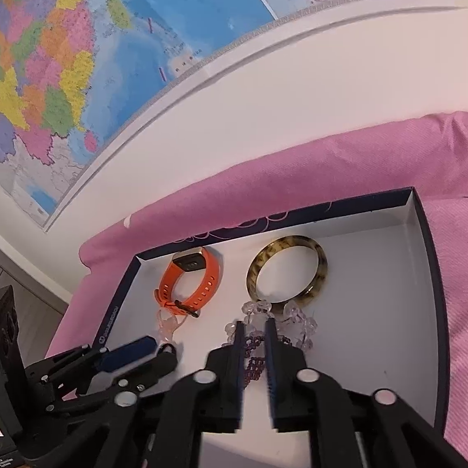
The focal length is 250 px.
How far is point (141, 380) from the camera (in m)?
0.16
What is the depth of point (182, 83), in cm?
18.5
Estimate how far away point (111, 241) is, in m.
0.42
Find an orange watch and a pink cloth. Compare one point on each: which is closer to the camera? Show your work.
Orange watch: pixel (196, 258), depth ≈ 22.7 cm
Pink cloth: pixel (331, 169), depth ≈ 20.0 cm
Comparison: 20.0 < 22.7
Closer to the camera: pink cloth
